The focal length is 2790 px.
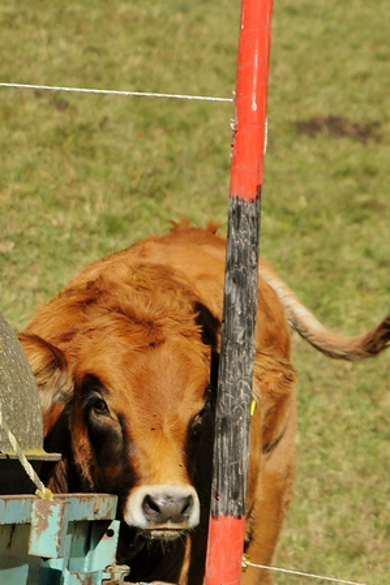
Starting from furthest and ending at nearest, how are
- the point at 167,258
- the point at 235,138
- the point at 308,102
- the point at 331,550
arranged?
the point at 308,102, the point at 331,550, the point at 167,258, the point at 235,138

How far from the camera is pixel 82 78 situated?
2696 cm

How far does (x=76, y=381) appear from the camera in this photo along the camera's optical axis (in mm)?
9339

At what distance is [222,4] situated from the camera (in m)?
32.2

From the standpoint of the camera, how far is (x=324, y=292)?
2124 cm

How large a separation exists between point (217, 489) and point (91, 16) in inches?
883

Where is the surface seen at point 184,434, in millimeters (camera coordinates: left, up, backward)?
(34, -469, -9220)

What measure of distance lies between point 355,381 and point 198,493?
963 cm

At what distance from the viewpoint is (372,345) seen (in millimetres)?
12435

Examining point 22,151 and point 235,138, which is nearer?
point 235,138

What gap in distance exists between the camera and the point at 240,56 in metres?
8.35

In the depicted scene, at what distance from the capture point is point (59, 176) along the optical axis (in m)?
23.2

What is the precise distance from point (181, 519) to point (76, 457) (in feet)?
3.90

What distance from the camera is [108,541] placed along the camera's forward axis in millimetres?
7823

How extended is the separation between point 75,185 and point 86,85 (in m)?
3.96

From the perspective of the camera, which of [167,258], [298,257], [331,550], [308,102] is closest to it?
[167,258]

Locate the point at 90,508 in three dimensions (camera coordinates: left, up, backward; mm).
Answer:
(275, -571, -7352)

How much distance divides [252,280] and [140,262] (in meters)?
2.23

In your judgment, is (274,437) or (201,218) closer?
(274,437)

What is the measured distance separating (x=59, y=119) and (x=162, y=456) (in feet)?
54.7

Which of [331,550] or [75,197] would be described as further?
[75,197]

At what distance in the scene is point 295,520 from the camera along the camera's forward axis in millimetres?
15751

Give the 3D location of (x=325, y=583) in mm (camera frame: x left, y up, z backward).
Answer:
(-667, -1485, -14262)
